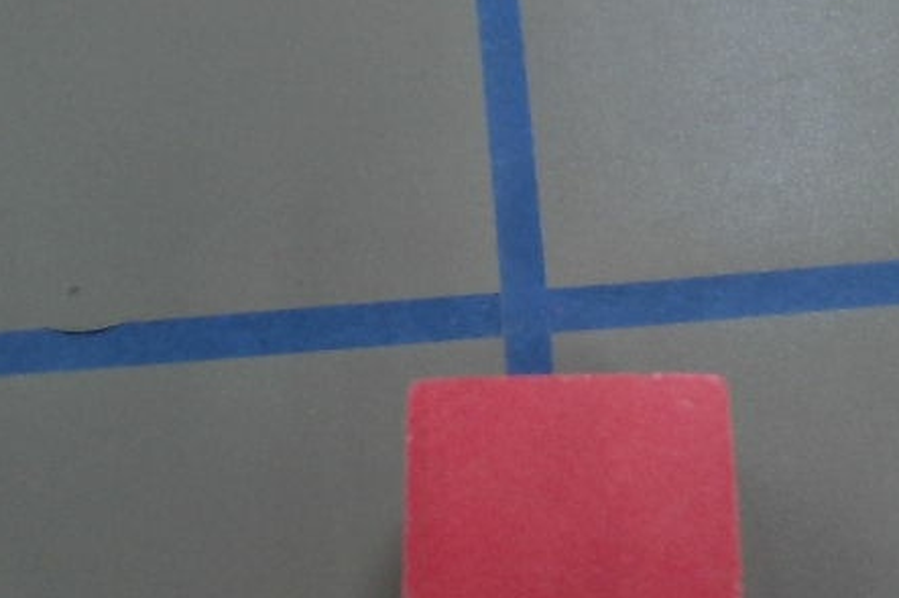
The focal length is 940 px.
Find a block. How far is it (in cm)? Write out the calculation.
Position in the image: (574, 562)
Edges: (405, 544), (739, 544)
Size in the image = 739 − 405 = 334 px
True size ≈ 5.0 cm
Distance = focal length × true size / size in the image = 940 × 5.0 / 334 = 14.1 cm
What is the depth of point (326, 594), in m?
0.19
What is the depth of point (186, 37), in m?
0.22
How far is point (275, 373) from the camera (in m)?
0.20
